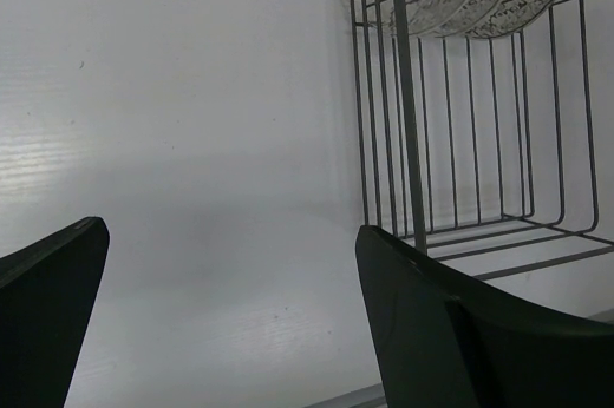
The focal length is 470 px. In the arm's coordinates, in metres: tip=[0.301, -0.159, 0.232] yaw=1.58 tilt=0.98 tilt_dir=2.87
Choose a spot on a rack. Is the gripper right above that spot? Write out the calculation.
Rack: at (472, 173)
Going straight down, the gripper lands at: (130, 212)
Error right in the image ≈ 0.338 m
Error up in the image ≈ 0.036 m
Image right, in the arm's axes = (cos(yaw), sin(yaw)) = (cos(1.58), sin(1.58)) = (-0.009, 1.000)
Image up, in the arm's axes = (-sin(yaw), cos(yaw)) = (-1.000, -0.009)
Move = error right * image right + error up * image up = 0.338 * (-0.009, 1.000) + 0.036 * (-1.000, -0.009) = (-0.039, 0.338) m
Goal = tip + move = (0.301, -0.159) + (-0.039, 0.338) = (0.262, 0.179) m
Distance to move = sqrt((-0.039)^2 + 0.338^2) = 0.340 m
Lined up (within 0.02 m)? 0.340 >= 0.02, so no
